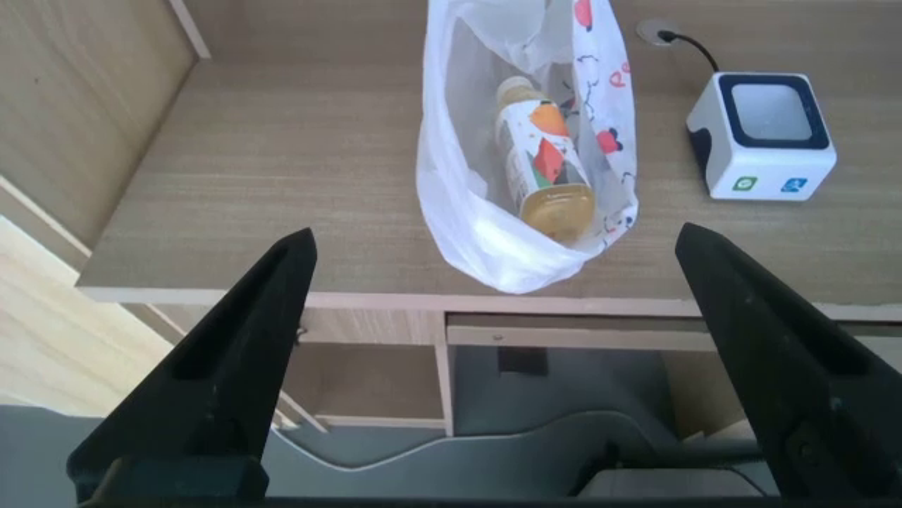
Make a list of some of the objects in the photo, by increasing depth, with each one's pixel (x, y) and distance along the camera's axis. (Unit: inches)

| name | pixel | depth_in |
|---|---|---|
| juice bottle | [546, 177] | 15.3 |
| white plastic bag | [575, 50] | 17.8 |

